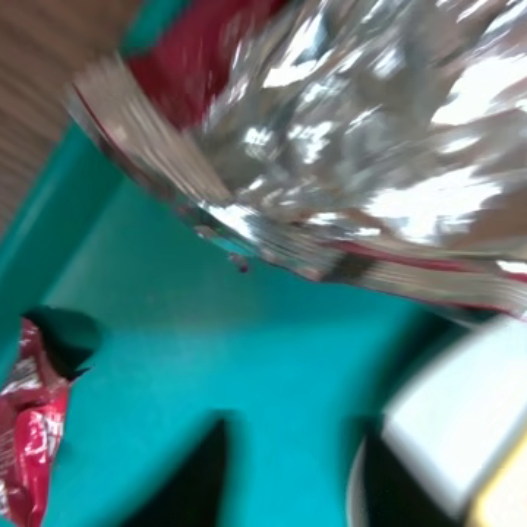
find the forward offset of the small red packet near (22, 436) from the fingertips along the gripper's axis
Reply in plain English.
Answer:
The approach-axis offset between the TCP and the small red packet near (22, 436) is 5.0 centimetres.
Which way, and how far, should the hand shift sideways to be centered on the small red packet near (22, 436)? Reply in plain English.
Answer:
In the left-right direction, the small red packet near (22, 436) is displaced from the claw by 9.4 centimetres to the left.
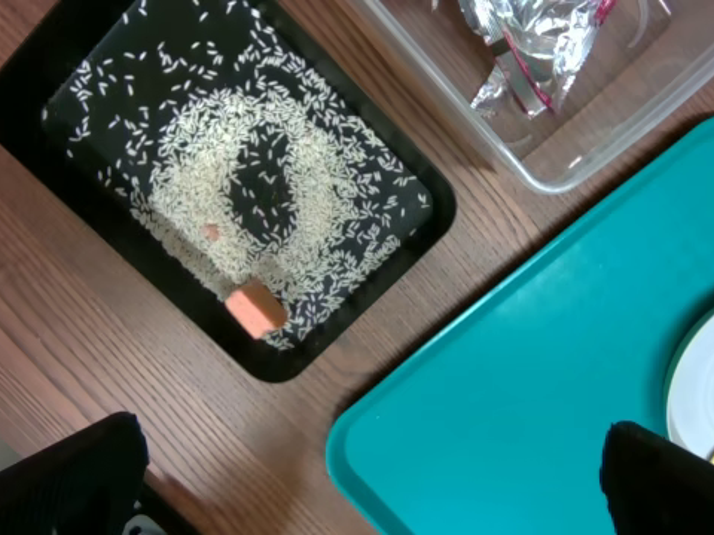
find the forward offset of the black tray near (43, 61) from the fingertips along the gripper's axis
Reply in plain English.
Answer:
The approach-axis offset between the TCP and the black tray is 26.6 centimetres.
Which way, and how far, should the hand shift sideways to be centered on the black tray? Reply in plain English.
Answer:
In the left-right direction, the black tray is displaced from the claw by 21.5 centimetres to the left.
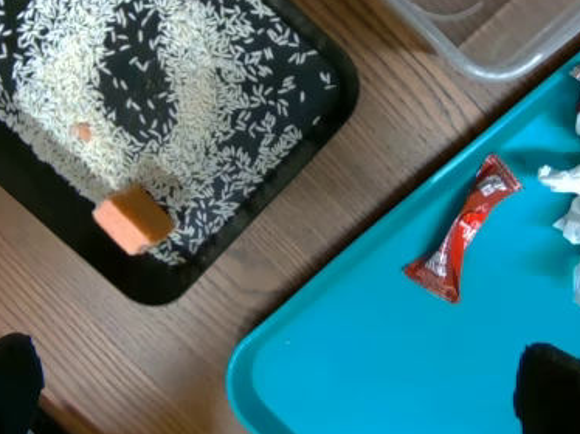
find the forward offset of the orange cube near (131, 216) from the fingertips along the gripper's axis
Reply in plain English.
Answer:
The approach-axis offset between the TCP and the orange cube near (131, 216) is 18.1 centimetres.
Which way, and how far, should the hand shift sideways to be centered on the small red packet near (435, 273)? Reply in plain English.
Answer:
In the left-right direction, the small red packet near (435, 273) is displaced from the claw by 9.1 centimetres to the right.
